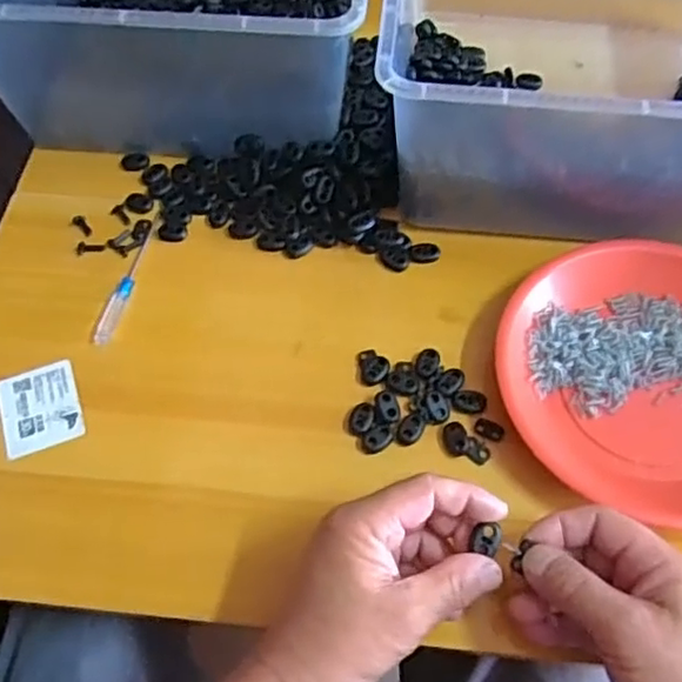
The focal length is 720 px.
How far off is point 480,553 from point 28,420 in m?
0.295

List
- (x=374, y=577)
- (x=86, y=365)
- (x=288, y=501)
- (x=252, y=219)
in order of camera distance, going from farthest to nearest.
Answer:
(x=252, y=219) > (x=86, y=365) > (x=288, y=501) > (x=374, y=577)

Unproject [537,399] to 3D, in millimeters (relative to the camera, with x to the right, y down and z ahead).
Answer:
(125, 37, 459)

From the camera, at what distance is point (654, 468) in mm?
435

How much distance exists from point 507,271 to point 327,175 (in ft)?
0.485

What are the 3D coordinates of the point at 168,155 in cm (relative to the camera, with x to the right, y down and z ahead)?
(-13.6, -14.7, 57.4)

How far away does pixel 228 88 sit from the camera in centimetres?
58.6

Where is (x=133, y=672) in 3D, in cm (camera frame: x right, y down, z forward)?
(-13.0, 20.7, 45.3)

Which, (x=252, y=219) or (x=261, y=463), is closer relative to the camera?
(x=261, y=463)

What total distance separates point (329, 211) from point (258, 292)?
0.081 metres

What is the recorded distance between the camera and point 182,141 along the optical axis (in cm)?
57.2

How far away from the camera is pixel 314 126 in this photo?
0.547 m

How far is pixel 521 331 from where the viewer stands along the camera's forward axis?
0.471m

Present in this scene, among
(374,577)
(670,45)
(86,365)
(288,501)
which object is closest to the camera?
(374,577)

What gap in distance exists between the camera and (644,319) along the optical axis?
0.486m

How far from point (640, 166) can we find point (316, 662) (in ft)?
1.150

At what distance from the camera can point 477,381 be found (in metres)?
0.472

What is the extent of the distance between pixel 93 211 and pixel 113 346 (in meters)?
0.123

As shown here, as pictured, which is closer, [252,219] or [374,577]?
[374,577]

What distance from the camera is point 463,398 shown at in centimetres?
46.5

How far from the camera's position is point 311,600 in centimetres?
34.1

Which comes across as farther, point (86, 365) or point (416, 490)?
point (86, 365)

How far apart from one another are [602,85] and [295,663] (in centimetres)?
52.6
